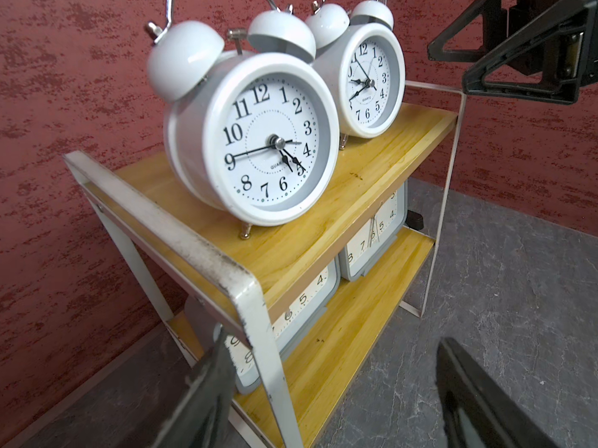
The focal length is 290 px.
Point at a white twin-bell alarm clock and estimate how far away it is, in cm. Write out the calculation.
Position in the image: (250, 120)
Endpoints: (165, 118), (319, 75)
Apparent span = sqrt((319 - 165)^2 + (118 - 75)^2) = 160 px
Real span ≈ 7.6 cm
Depth = focal length * real span / apparent span = 290 * 7.6 / 160 = 13.8 cm
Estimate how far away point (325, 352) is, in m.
0.29
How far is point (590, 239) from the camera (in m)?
0.62
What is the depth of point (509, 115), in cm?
69.1
